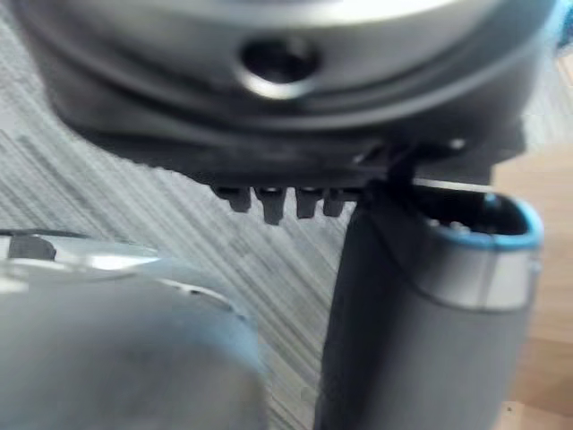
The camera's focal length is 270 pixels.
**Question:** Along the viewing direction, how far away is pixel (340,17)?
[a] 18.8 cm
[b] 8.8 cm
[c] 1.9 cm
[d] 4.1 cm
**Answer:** d

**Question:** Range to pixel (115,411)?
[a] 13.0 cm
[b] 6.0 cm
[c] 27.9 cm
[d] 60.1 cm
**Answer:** a

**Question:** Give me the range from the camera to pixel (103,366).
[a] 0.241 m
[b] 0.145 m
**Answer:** b

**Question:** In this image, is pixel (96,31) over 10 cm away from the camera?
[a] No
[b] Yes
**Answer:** a

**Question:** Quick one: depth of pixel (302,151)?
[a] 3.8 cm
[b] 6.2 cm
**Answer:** b

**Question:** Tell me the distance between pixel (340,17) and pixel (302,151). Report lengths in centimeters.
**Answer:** 2.6 cm

